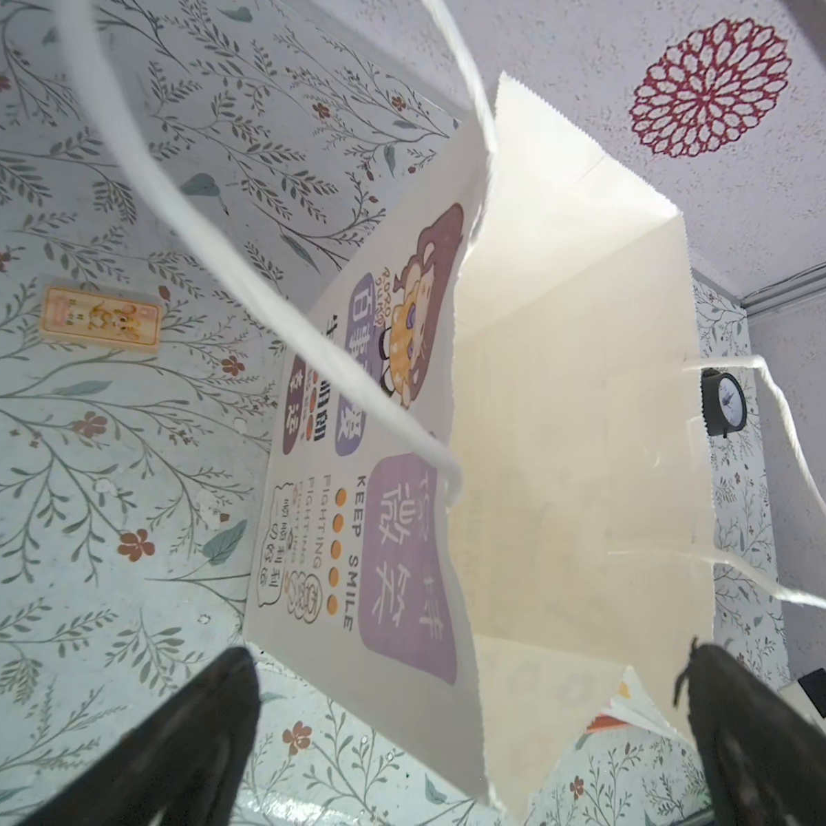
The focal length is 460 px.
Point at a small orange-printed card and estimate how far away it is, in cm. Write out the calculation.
Position in the image: (85, 316)
Endpoints: (97, 345), (105, 295)
Apparent size = √((105 - 97)² + (345 - 295)²) = 51 px
Actual size ≈ 3.1 cm
Depth = focal length × actual size / apparent size = 460 × 3.1 / 51 = 28.0 cm
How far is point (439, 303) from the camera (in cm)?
13.7
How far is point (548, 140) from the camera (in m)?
0.178
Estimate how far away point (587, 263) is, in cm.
25.2
